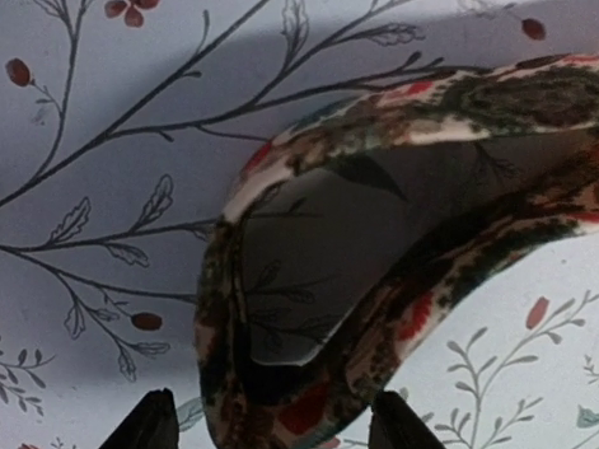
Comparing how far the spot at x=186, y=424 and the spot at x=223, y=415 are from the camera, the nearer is the spot at x=223, y=415.
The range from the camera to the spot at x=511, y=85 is three inches.
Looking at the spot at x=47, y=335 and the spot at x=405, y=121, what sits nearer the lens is the spot at x=405, y=121.
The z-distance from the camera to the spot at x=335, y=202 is four inches.
